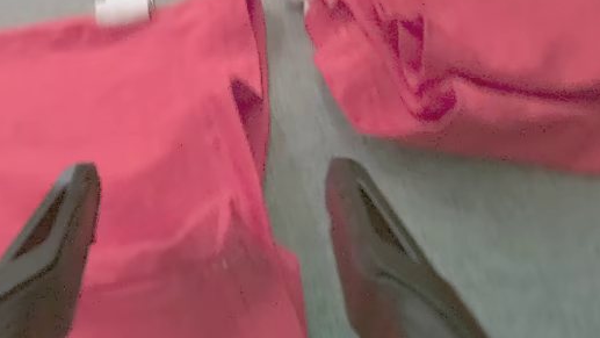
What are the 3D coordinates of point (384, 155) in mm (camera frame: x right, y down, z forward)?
(29, -5, 212)

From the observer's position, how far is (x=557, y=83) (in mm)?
193

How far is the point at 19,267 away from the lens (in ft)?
0.258

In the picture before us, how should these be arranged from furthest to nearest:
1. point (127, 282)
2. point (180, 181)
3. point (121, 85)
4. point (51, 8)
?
point (51, 8)
point (121, 85)
point (180, 181)
point (127, 282)

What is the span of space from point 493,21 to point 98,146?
0.150 meters

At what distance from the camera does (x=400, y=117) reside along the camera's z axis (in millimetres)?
209

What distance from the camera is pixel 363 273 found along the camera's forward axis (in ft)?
0.288

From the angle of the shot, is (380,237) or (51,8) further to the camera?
(51,8)

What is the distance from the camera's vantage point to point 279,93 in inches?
9.23

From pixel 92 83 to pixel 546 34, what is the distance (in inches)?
6.92

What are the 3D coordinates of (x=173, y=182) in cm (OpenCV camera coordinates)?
(-4.1, 0.5, 18.4)

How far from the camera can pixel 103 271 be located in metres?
0.155

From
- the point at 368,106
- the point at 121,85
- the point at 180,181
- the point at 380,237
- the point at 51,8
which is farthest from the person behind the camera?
the point at 51,8

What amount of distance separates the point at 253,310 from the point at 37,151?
0.379 feet

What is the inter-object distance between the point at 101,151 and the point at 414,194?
0.114 metres

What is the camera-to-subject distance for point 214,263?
16.0 cm

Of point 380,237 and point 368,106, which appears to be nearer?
point 380,237

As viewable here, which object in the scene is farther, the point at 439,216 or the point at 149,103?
the point at 149,103

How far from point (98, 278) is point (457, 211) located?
0.116 meters

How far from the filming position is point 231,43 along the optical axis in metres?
0.241

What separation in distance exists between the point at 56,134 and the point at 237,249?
107 mm

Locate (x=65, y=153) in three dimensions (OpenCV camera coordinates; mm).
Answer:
(-90, -6, 211)

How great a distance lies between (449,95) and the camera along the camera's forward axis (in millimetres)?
193
